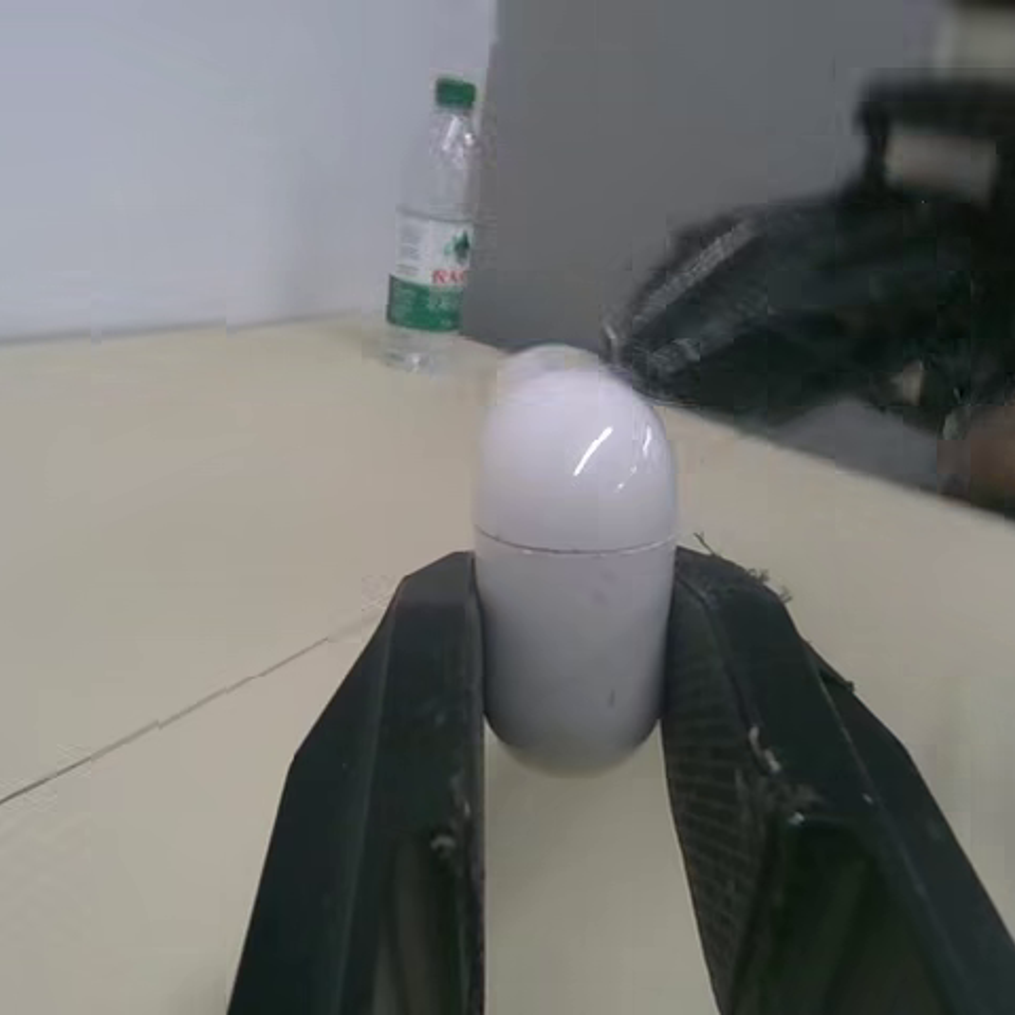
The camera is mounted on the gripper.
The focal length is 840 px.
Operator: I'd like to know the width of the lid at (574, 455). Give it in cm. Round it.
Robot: 2 centimeters
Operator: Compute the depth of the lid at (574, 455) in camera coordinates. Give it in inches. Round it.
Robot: 3 inches
